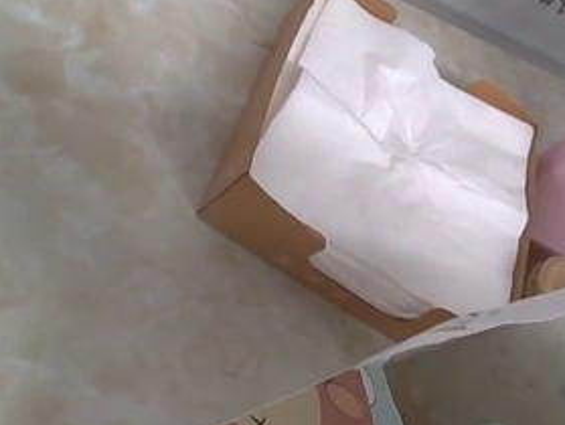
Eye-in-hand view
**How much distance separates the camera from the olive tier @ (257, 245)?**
No olive tier in view

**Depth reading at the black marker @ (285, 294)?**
Not visible

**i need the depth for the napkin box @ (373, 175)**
About 50.9 cm

